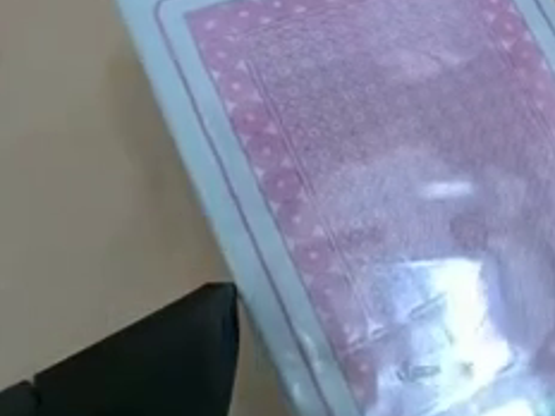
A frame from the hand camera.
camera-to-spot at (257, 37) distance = 4.7 inches
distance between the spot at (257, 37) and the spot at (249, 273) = 1.4 inches
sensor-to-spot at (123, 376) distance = 3.2 inches
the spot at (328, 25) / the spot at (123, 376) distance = 2.5 inches
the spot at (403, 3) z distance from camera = 4.8 inches
